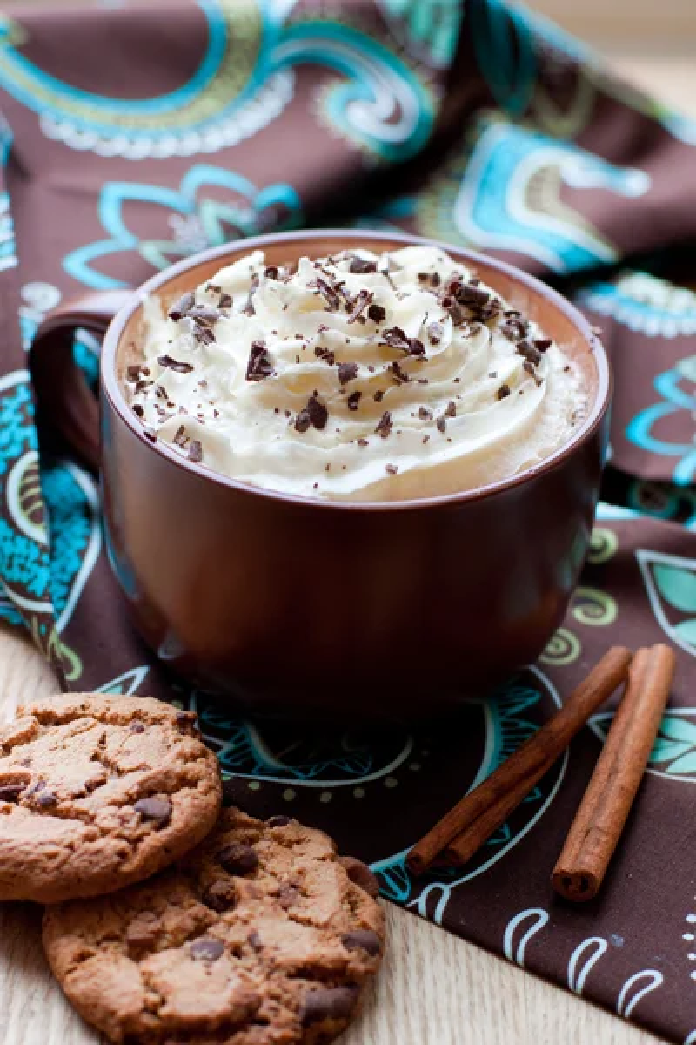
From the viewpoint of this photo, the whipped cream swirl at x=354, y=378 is 394 mm away.
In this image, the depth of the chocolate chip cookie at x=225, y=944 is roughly 362 mm.
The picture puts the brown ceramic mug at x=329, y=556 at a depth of 377 mm.
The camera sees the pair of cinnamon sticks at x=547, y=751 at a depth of 411 mm.
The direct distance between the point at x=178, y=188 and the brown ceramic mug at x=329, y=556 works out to 191 mm.
